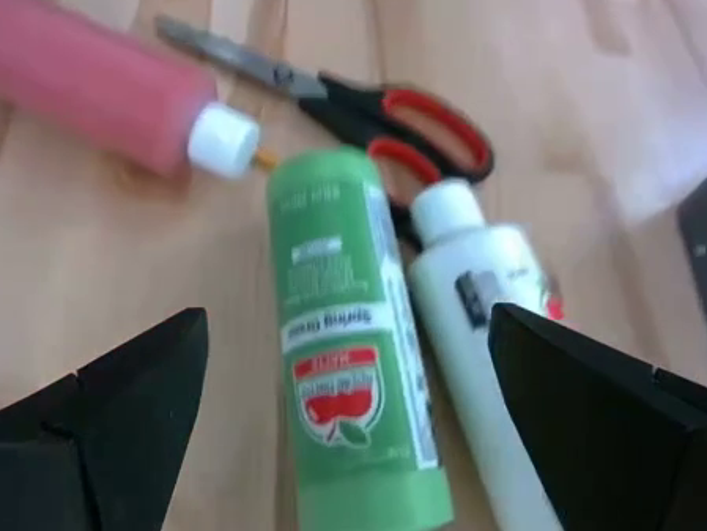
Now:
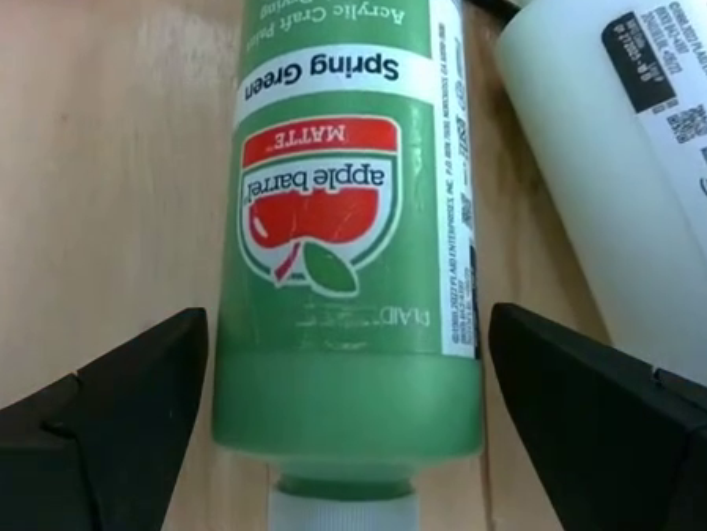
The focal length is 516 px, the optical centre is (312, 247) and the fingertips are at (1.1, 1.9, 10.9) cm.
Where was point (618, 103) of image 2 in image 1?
[464, 325]
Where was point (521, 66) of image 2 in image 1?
[420, 292]
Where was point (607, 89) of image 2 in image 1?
[459, 316]
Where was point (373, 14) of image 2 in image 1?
[352, 287]
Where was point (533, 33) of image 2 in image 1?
[424, 274]
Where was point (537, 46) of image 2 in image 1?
[426, 282]
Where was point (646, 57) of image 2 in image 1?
[476, 299]
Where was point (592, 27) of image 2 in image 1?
[451, 277]
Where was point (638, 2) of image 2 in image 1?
[473, 266]
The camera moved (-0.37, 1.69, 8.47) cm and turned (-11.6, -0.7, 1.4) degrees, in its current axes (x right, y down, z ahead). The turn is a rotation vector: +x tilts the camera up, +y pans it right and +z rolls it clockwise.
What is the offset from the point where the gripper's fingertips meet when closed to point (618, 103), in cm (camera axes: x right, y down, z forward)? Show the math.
Same point in image 1: (464, 325)
Lens distortion: small
Without the rotation = (464, 325) rotated by (11.6, 0.7, -1.4) degrees = (470, 216)
Shift in x = 470 - 618 = -148 px
Pixels from centre = 470 - 312 = 158 px
Depth = (focal length * move right - pixels from centre * move ahead) / shift = (516 * (-0.37) - 158 * 8.47) / (-148) = (-190.92 - 1338.26) / (-148) = -1529.18 / (-148) = 10.3 cm
Right of the camera = (x - centre x) * depth / focal length = (618 - 312) * 10.3 / 516 = 6.1 cm
Down from the camera = (y - centre y) * depth / focal length = (103 - 247) * 10.3 / 516 = -2.9 cm
Offset = (right, down, depth) - fingertips = (6.1, -2.9, 10.3) - (1.1, 1.9, 10.9) = (5.0, -4.8, -0.6) cm
Is that point where the fingertips would close? no
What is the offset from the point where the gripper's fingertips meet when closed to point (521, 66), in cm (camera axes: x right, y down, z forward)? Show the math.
Same point in image 1: (420, 292)
Lens distortion: small
Without the rotation = (420, 292) rotated by (11.6, 0.7, -1.4) degrees = (427, 184)
Shift in y = 184 - 66 = 118 px
Pixels from centre = 184 - 247 = -63 px
Depth = (focal length * move down - pixels from centre * move ahead) / shift = (516 * 1.69 - (-63) * 8.47) / 118 = (872.04 - (-533.61)) / 118 = 1405.65 / 118 = 11.9 cm
Right of the camera = (x - centre x) * depth / focal length = (521 - 312) * 11.9 / 516 = 4.8 cm
Down from the camera = (y - centre y) * depth / focal length = (66 - 247) * 11.9 / 516 = -4.2 cm
Offset = (right, down, depth) - fingertips = (4.8, -4.2, 11.9) - (1.1, 1.9, 10.9) = (3.7, -6.1, 1.0) cm
Is that point where the fingertips would close? no
